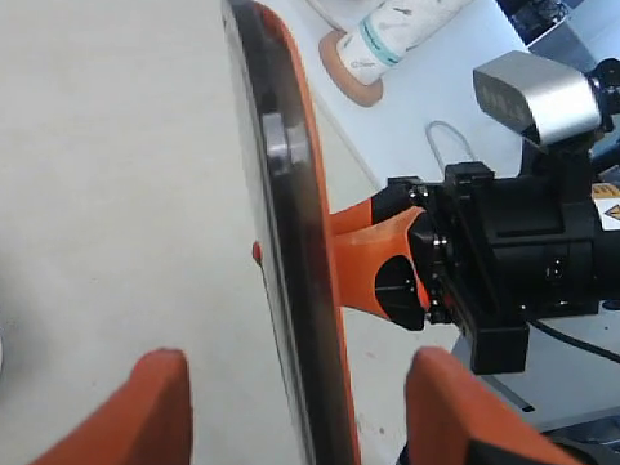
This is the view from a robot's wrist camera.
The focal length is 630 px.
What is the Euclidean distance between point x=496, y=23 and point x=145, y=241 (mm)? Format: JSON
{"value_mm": 1665}
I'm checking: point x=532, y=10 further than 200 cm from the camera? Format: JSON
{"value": true}
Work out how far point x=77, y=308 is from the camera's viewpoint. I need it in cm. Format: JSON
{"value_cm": 45.7}
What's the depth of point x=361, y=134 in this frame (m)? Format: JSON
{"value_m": 0.909}
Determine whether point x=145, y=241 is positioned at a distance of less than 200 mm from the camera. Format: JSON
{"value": false}
